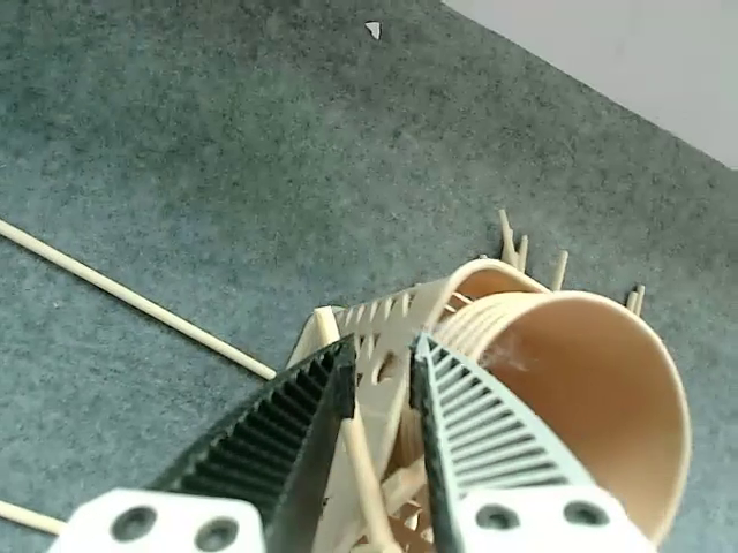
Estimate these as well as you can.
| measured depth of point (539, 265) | 0.360 meters. |
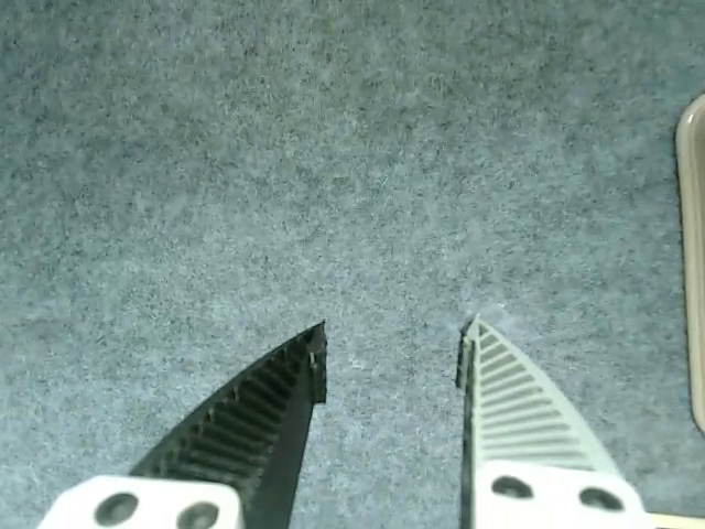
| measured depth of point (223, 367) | 0.231 meters. |
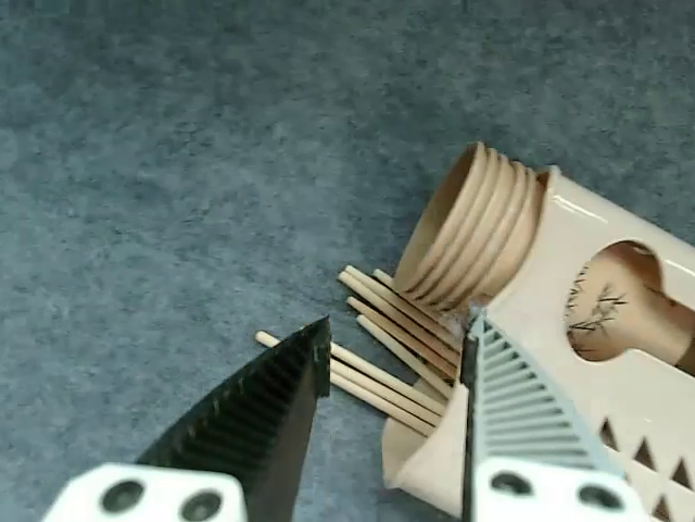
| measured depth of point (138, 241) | 0.265 meters. |
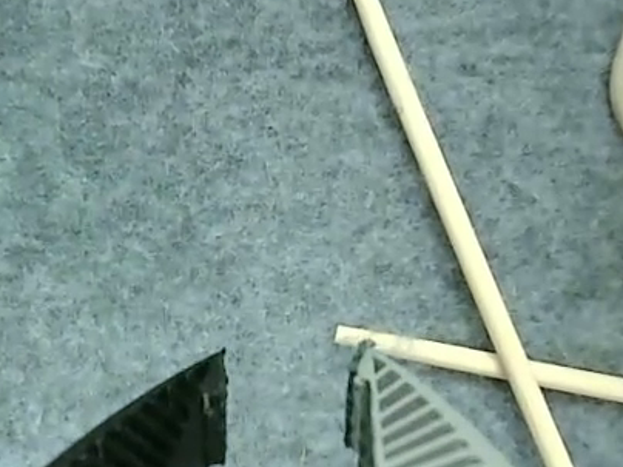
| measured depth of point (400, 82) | 0.167 meters. |
